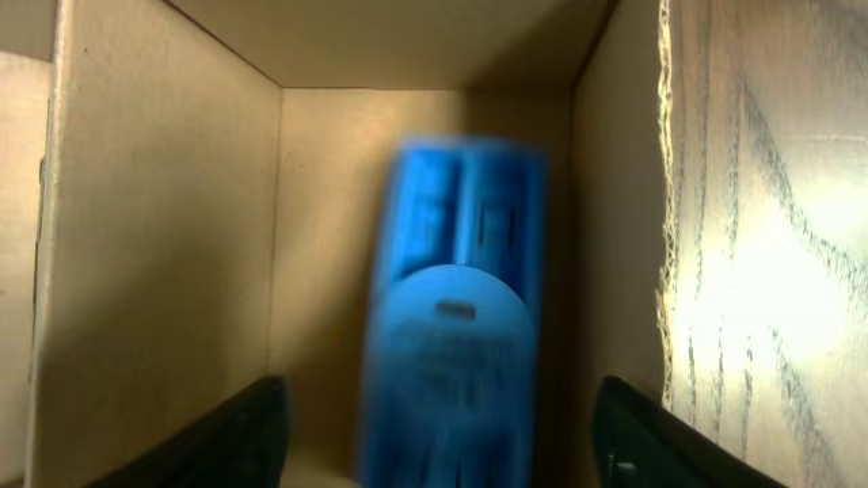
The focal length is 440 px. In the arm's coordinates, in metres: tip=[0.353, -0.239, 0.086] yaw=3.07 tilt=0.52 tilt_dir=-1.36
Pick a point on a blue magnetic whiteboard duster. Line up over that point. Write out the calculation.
Blue magnetic whiteboard duster: pixel (453, 320)
Going straight down, the gripper lands at: (454, 359)
Error right in the picture ≈ 0.000 m
Error up in the picture ≈ 0.012 m
Picture right, in the arm's axes = (cos(yaw), sin(yaw)) = (cos(3.07), sin(3.07)) = (-0.997, 0.072)
Picture up, in the arm's axes = (-sin(yaw), cos(yaw)) = (-0.072, -0.997)
Move = error right × picture right + error up × picture up = 0.000 × (-0.997, 0.072) + 0.012 × (-0.072, -0.997) = (-0.001, -0.012) m
Target = tip + move = (0.353, -0.239) + (-0.001, -0.012) = (0.352, -0.251) m
Distance to move = √((-0.001)² + (-0.012)²) = 0.012 m
Lined up before the move (within 0.02 m)? 0.012 < 0.02, so yes
